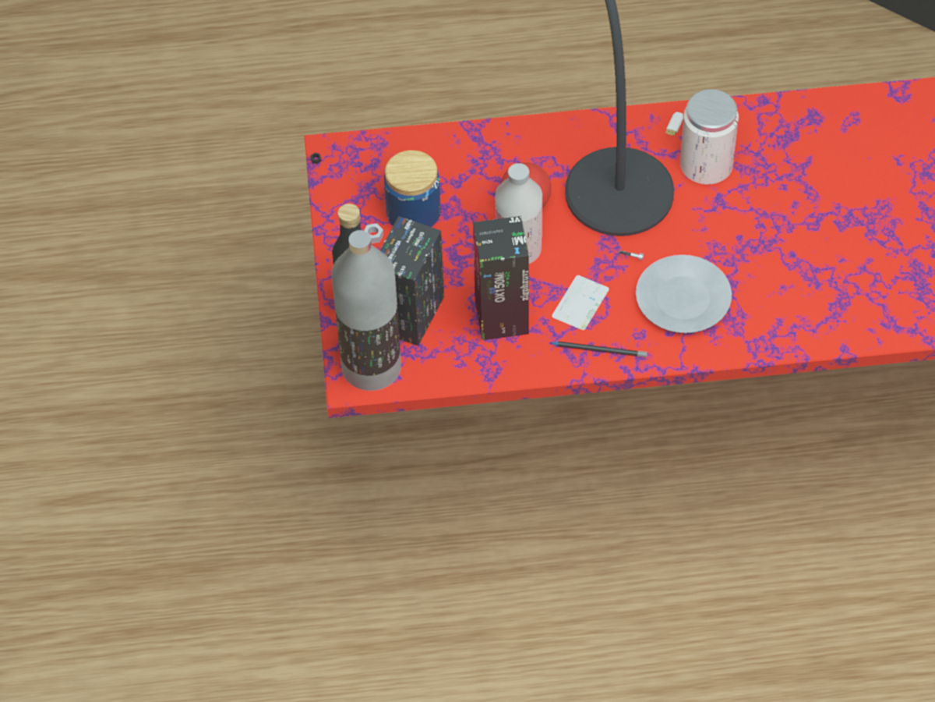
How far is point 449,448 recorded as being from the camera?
14.005 feet

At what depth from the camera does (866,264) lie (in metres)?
3.700

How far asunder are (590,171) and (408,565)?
78.5 cm

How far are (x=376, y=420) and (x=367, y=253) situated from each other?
0.974 metres

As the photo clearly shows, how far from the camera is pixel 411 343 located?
363.3 cm

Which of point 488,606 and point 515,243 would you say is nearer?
point 515,243

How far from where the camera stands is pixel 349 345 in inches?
137.97

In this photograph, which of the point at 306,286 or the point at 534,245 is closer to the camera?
the point at 534,245

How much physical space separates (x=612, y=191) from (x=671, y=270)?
6.57 inches

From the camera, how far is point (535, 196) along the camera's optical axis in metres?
3.608

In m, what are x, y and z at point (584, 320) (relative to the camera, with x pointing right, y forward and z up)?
(0.174, 3.651, 0.045)

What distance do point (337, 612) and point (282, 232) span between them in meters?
0.804

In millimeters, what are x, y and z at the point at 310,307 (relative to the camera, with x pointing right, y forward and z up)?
(-284, 4443, 78)

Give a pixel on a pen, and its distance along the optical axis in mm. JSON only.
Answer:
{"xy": [600, 349], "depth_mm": 3613}

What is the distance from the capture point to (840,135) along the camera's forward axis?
12.604ft

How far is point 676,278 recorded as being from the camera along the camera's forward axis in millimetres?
3687

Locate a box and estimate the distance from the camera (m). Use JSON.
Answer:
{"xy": [501, 278], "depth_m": 3.511}

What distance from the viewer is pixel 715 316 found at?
3.636 meters
